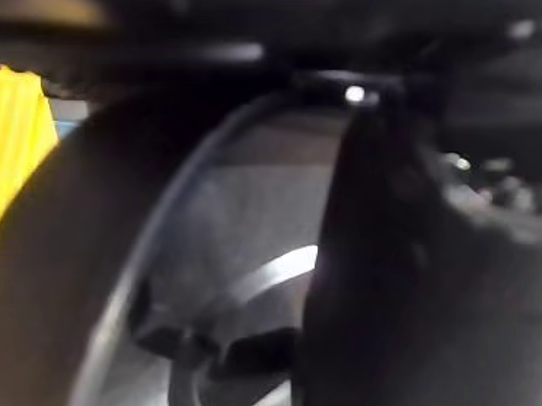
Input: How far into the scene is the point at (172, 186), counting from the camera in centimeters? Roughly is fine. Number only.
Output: 6
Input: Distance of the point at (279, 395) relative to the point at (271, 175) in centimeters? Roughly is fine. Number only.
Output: 5
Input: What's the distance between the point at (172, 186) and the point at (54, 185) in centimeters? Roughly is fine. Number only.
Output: 2
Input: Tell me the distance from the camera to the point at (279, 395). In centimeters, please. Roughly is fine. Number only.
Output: 10
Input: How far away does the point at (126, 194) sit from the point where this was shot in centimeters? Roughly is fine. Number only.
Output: 6
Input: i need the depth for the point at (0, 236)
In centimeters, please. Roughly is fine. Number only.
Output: 7
